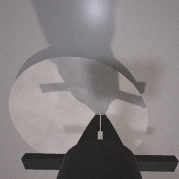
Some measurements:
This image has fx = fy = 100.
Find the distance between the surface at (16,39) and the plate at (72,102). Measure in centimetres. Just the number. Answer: 10.5
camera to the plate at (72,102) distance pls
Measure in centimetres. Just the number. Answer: 15.7
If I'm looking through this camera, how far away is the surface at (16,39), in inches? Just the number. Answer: 5.3
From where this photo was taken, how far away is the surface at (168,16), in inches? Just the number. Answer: 3.8
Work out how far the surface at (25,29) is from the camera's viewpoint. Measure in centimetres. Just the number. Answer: 12.8
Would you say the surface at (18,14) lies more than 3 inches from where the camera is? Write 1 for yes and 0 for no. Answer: 1
